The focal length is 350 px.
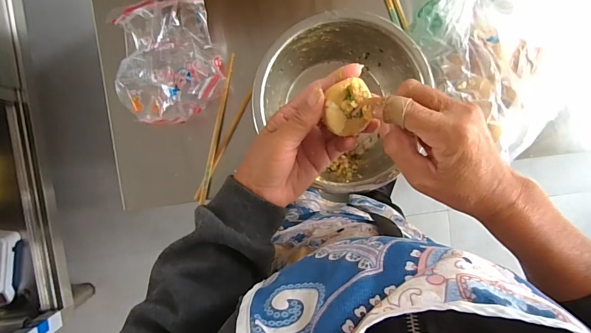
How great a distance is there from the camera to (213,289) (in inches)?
13.04

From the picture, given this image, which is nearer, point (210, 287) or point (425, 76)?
point (210, 287)

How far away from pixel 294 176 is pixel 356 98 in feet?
0.344

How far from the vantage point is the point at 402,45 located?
458mm

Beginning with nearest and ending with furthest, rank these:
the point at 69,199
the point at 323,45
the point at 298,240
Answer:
the point at 298,240 → the point at 323,45 → the point at 69,199

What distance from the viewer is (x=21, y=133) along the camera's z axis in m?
1.130

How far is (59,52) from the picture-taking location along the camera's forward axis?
1.268 metres

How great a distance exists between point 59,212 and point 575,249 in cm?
140.0

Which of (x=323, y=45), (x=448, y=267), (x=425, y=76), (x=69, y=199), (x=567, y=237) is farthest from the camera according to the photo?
(x=69, y=199)

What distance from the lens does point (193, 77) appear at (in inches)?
20.11

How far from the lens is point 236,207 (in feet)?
1.121

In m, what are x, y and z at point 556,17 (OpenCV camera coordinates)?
(1.276, -0.728, 1.714)

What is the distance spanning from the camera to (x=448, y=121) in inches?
10.42

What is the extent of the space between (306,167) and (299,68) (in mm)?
223

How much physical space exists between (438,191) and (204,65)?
362mm

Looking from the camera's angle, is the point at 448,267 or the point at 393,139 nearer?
the point at 448,267

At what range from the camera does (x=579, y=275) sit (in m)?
0.277

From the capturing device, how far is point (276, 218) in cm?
37.2

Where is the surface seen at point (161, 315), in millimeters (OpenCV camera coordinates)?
(-121, 134, 320)

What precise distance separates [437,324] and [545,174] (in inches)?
57.95

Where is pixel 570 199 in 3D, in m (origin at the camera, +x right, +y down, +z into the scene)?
(1.083, 0.131, 1.372)

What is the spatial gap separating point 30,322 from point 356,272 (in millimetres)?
1317

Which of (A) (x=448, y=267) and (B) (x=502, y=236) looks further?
(B) (x=502, y=236)
